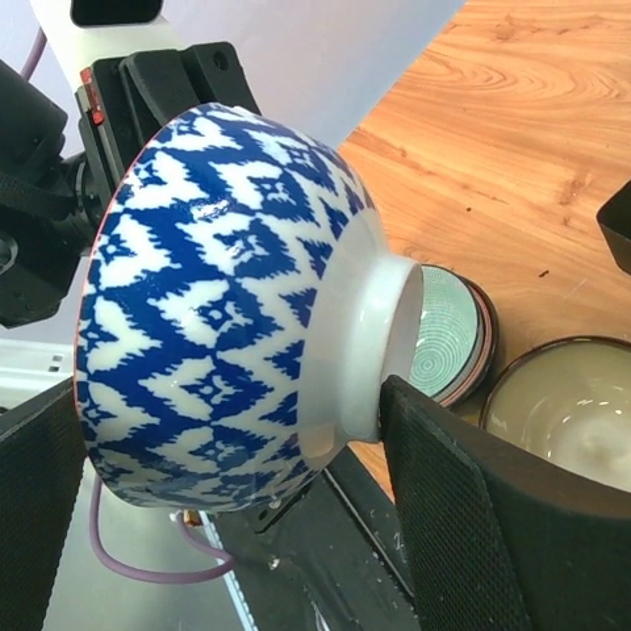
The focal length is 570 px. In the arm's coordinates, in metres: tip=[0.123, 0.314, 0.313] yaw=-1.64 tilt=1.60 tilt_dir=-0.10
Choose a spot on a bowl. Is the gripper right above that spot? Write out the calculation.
Bowl: at (590, 401)
Going straight down, the gripper lands at: (587, 621)
Offset right in the picture ≈ 0.052 m
Offset up in the picture ≈ 0.115 m
Picture right, in the arm's axes = (cos(yaw), sin(yaw)) = (cos(-1.64), sin(-1.64)) = (-0.069, -0.998)
Picture up, in the arm's axes = (-sin(yaw), cos(yaw)) = (0.998, -0.069)
Move = offset right × picture right + offset up × picture up = 0.052 × (-0.069, -0.998) + 0.115 × (0.998, -0.069) = (0.111, -0.060) m
Goal = tip + move = (0.123, 0.314) + (0.111, -0.060) = (0.234, 0.254) m
Distance to move = √(0.111² + (-0.060)²) = 0.126 m
Lined up (within 0.02 m)? 0.126 ≥ 0.02, so no
